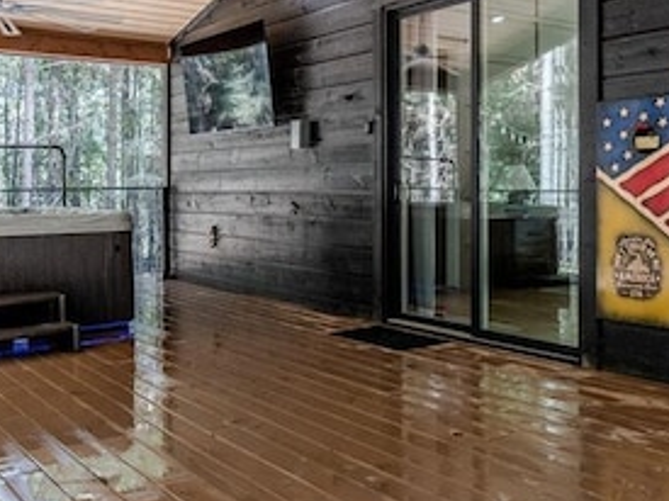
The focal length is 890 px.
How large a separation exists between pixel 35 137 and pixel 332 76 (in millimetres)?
9031

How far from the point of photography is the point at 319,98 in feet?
21.4

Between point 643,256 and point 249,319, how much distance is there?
2.86m

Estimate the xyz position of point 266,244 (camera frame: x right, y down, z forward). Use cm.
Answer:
(-55, -4, 720)

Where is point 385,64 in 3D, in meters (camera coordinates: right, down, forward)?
(0.33, -1.19, 5.86)

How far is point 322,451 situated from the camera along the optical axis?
9.94 feet

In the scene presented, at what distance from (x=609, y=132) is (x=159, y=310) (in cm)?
367

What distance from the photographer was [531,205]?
4.85 meters

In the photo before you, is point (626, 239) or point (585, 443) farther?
point (626, 239)

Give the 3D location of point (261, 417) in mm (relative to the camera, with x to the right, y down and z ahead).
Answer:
(-287, 659, 3484)

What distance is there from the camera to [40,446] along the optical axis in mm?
3075

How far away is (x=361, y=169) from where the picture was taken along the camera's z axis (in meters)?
6.13

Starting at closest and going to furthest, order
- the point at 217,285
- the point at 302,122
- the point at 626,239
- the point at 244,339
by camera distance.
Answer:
the point at 626,239 → the point at 244,339 → the point at 302,122 → the point at 217,285

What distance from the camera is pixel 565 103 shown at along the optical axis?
462cm

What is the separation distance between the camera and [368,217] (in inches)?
239

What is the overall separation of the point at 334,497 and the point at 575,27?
2.97m

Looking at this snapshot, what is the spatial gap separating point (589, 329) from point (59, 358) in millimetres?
2741

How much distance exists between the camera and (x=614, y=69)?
14.1 feet

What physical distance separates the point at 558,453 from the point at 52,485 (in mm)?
1641

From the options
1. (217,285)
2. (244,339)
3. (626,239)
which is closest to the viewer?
(626,239)

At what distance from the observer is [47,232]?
5.33 m

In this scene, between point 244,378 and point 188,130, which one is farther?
point 188,130

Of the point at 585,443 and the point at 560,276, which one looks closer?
the point at 585,443
